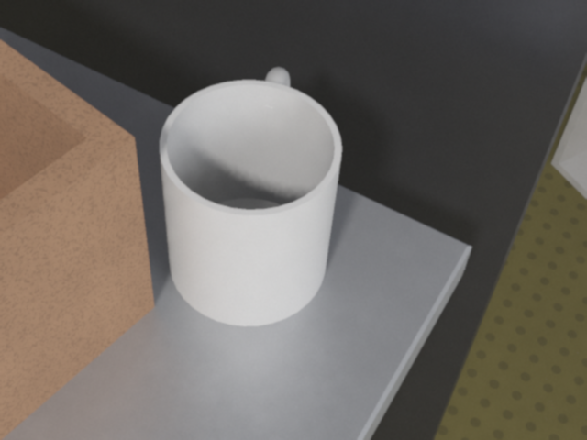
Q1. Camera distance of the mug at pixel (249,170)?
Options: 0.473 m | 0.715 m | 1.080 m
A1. 0.473 m

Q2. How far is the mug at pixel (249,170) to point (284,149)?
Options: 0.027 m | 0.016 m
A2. 0.027 m

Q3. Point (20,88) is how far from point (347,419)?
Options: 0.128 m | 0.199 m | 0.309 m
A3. 0.199 m

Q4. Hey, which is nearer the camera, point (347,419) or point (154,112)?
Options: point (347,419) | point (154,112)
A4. point (347,419)

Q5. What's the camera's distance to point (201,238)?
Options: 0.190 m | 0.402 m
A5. 0.402 m

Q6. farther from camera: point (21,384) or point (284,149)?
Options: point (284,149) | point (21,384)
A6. point (284,149)

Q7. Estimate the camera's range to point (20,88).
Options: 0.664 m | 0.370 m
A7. 0.370 m

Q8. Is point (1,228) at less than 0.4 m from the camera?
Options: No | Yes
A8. Yes

